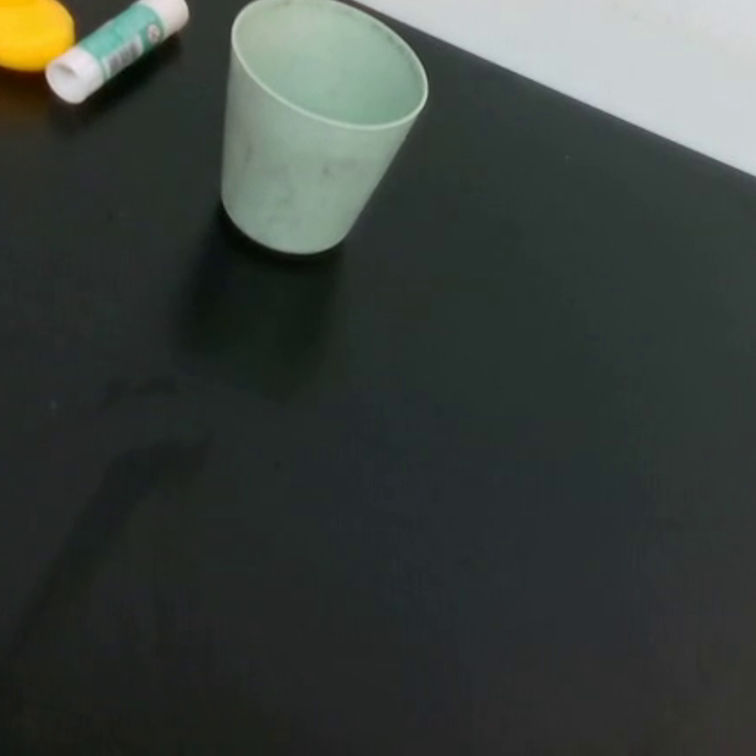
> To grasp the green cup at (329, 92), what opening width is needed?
72 mm
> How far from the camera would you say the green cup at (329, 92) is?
461 mm
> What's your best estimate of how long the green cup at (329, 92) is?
105 mm
